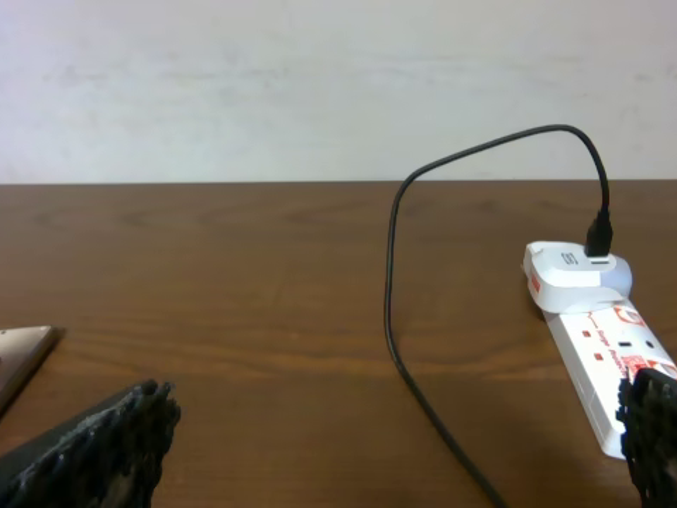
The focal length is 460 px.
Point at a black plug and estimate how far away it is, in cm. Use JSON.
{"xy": [598, 239], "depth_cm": 33.7}
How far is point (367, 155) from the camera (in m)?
0.60
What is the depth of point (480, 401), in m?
0.30
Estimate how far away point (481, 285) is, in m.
0.41
